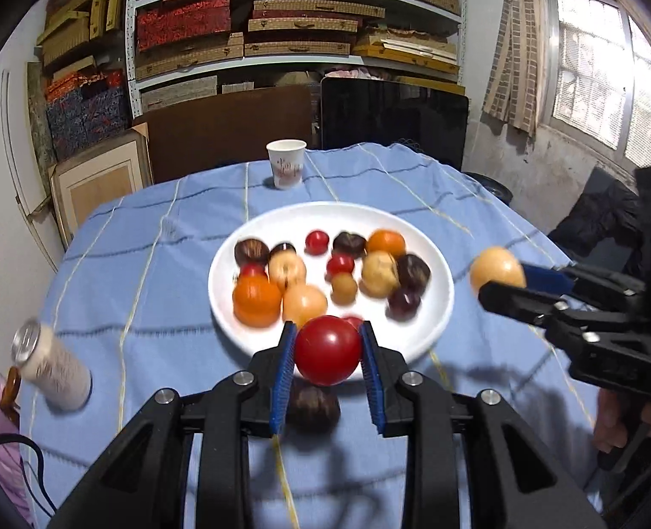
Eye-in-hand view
**Question:** Let me know the depth of the paper cup at pixel x=287, y=163. In cm, please. Number only.
**Answer:** 43.7

**Question:** From where this photo was taken, how far away is the spot at x=511, y=246? In cm, please. Number only.
**Answer:** 34.8

**Question:** Along the viewing direction, how far away is the spot at x=127, y=308? In cm, please. Number only.
**Answer:** 24.9

**Question:** In this image, which is closer: the spot at x=531, y=137 or the red tomato at pixel x=327, y=351?
**Answer:** red tomato at pixel x=327, y=351

**Question:** How distant is the dark brown fruit at pixel x=314, y=408 from the paper cup at pixel x=287, y=163? In cm, please. Number only.
**Answer:** 39.3

**Question:** If I drew a straight line from the white plate at pixel x=437, y=257 to the red tomato at pixel x=327, y=351, how long would it be? In cm, please. Number only.
**Answer:** 22.7

